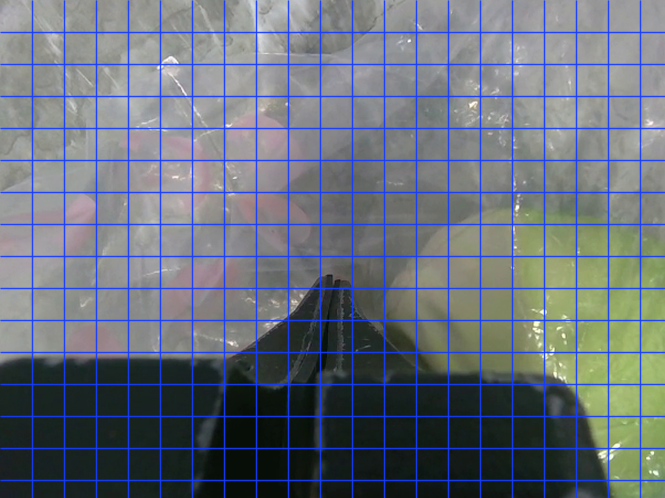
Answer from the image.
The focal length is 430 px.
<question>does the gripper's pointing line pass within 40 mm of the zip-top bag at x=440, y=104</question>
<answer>No.</answer>
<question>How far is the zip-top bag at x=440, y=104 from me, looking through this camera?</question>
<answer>Close to 154 mm.</answer>
